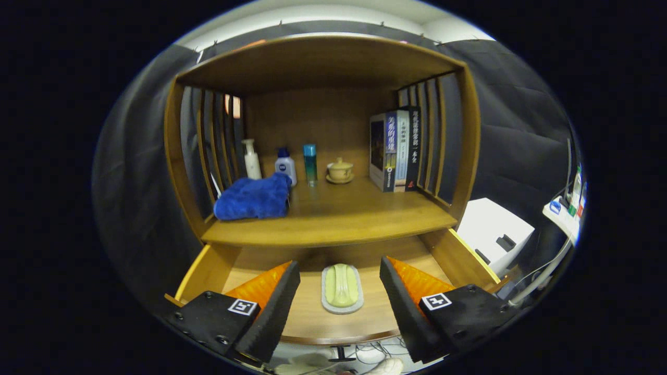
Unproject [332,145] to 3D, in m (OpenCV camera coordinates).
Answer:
(-0.016, -0.176, 0.508)

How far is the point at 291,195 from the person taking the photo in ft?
1.41

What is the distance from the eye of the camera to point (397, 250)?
1.177 feet

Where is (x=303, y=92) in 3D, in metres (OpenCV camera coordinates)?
(-0.103, -0.355, 0.422)

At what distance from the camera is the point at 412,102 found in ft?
1.21

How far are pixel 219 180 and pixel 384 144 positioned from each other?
401 mm

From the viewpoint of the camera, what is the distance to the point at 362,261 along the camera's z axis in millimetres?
333

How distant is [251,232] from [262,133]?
357 mm

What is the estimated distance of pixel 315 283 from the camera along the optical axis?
0.28m

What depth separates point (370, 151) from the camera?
1.693 ft

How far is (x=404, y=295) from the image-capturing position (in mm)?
81

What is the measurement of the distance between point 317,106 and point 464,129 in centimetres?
40.5

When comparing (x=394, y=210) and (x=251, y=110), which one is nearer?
(x=394, y=210)

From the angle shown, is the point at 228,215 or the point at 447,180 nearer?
the point at 228,215

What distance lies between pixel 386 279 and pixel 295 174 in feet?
1.41

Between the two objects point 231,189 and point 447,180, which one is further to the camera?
point 447,180

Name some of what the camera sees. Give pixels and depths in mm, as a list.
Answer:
- teal bottle [310, 163]: 457 mm
- countertop [338, 219]: 313 mm
- drawer [208, 271]: 214 mm
- grey-white dish [341, 288]: 238 mm
- blue cap [283, 152]: 440 mm
- folded blue towel [254, 199]: 293 mm

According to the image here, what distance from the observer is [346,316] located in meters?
0.21
